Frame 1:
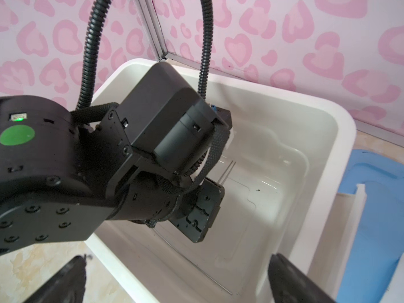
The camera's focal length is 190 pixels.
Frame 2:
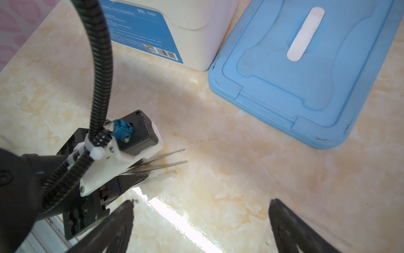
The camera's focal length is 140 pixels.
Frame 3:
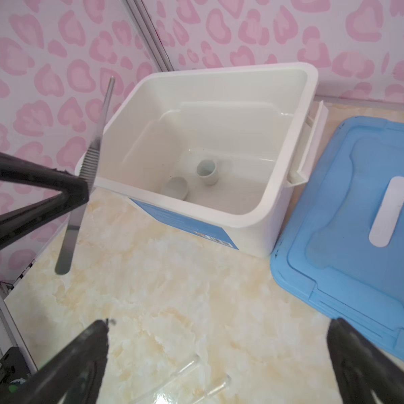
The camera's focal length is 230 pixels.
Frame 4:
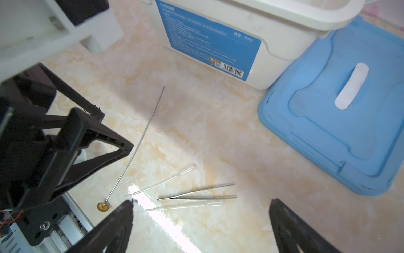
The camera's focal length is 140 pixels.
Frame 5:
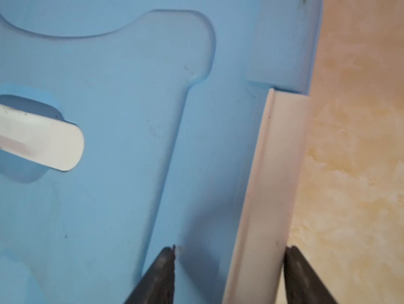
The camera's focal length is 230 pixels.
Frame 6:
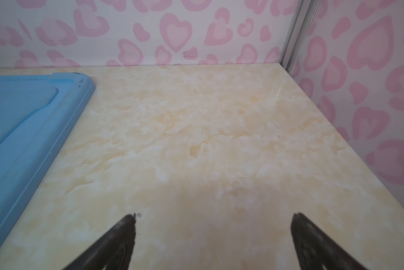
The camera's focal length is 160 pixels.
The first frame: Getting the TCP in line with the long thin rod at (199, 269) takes 3.9cm to the right and 19.6cm down.
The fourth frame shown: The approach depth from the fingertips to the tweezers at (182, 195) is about 11.6cm.
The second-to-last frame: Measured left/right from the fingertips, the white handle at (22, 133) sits 12.5cm to the left.
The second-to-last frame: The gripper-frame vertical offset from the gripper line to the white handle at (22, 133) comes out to 1.9cm up.
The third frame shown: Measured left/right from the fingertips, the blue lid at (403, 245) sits 25.0cm to the right.
